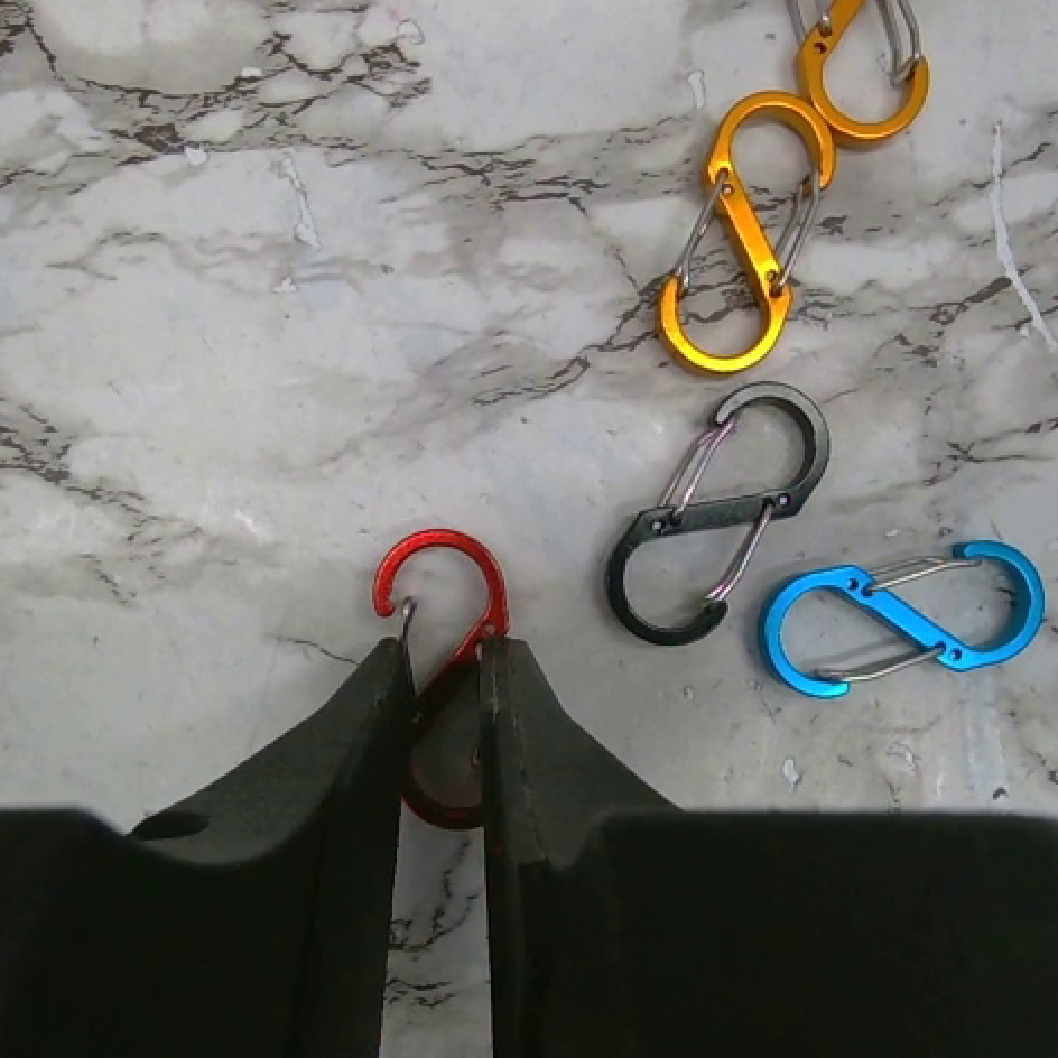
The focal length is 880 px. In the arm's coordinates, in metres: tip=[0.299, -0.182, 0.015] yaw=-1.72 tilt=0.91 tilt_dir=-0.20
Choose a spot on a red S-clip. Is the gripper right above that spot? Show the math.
Red S-clip: pixel (429, 808)
Where the gripper would land: (447, 657)
Error right in the picture ≈ -0.003 m
Error up in the picture ≈ -0.026 m
Picture right, in the arm's axes = (cos(yaw), sin(yaw)) = (cos(-1.72), sin(-1.72)) = (-0.149, -0.989)
Picture up, in the arm's axes = (-sin(yaw), cos(yaw)) = (0.989, -0.149)
Move = error right × picture right + error up × picture up = -0.003 × (-0.149, -0.989) + (-0.026) × (0.989, -0.149) = (-0.025, 0.007) m
Target = tip + move = (0.299, -0.182) + (-0.025, 0.007) = (0.274, -0.175) m
Distance to move = √((-0.025)² + 0.007²) = 0.026 m
Lined up (within 0.02 m)? 0.026 ≥ 0.02, so no
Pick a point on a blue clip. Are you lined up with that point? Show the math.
Blue clip: pixel (868, 588)
Where the gripper would land: (447, 657)
Error right in the picture ≈ 0.072 m
Error up in the picture ≈ 0.011 m
Picture right, in the arm's axes = (cos(yaw), sin(yaw)) = (cos(-1.72), sin(-1.72)) = (-0.149, -0.989)
Picture up, in the arm's axes = (-sin(yaw), cos(yaw)) = (0.989, -0.149)
Move = error right × picture right + error up × picture up = 0.072 × (-0.149, -0.989) + 0.011 × (0.989, -0.149) = (0.000, -0.073) m
Target = tip + move = (0.299, -0.182) + (0.000, -0.073) = (0.299, -0.255) m
Distance to move = √(0.000² + (-0.073)²) = 0.073 m
Lined up (within 0.02 m)? 0.073 ≥ 0.02, so no
